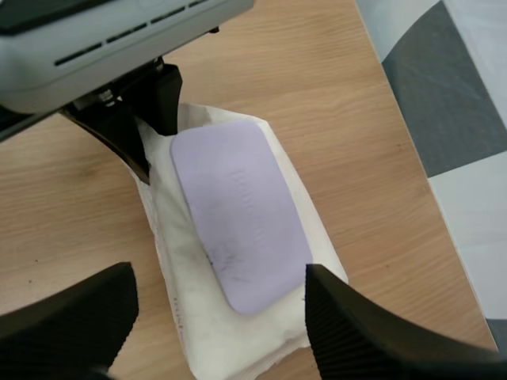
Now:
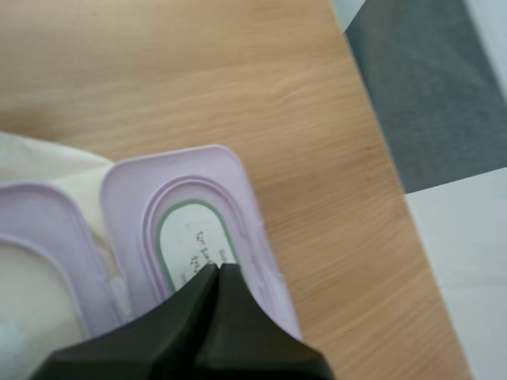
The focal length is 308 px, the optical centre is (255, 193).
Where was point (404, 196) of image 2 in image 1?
[427, 179]
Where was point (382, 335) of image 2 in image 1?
[410, 273]
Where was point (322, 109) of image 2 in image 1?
[365, 117]
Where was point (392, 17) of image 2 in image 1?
[416, 54]
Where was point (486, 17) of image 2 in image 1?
[478, 55]
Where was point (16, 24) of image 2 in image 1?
[187, 69]
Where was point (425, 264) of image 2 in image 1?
[443, 228]
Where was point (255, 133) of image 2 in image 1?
[321, 132]
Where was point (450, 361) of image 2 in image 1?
[463, 300]
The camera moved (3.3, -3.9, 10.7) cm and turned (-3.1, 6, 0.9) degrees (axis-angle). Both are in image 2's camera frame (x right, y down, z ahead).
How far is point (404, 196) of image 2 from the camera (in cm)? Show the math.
Match in image 1: (427, 179)
Lens distortion: small
With the camera's turn undone = (427, 179) rotated by (3.1, -6, -0.9) degrees = (387, 161)
Parallax in y = 161 - 196 = -35 px
Pixels from centre = 161 - 193 = -32 px
Depth = (focal length * move down - pixels from centre * move ahead) / parallax = (308 * (-3.9) - (-32) * 10.7) / (-35) = (-1201.2 - (-342.4)) / (-35) = -858.8 / (-35) = 24.5 cm
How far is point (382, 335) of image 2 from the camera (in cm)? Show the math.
Match in image 1: (410, 273)
Lens distortion: small
With the camera's turn undone = (410, 273) rotated by (3.1, -6, -0.9) degrees = (371, 250)
Parallax in y = 250 - 335 = -85 px
Pixels from centre = 250 - 193 = 57 px
Depth = (focal length * move down - pixels from centre * move ahead) / parallax = (308 * (-3.9) - 57 * 10.7) / (-85) = (-1201.2 - 609.9) / (-85) = -1811.1 / (-85) = 21.3 cm
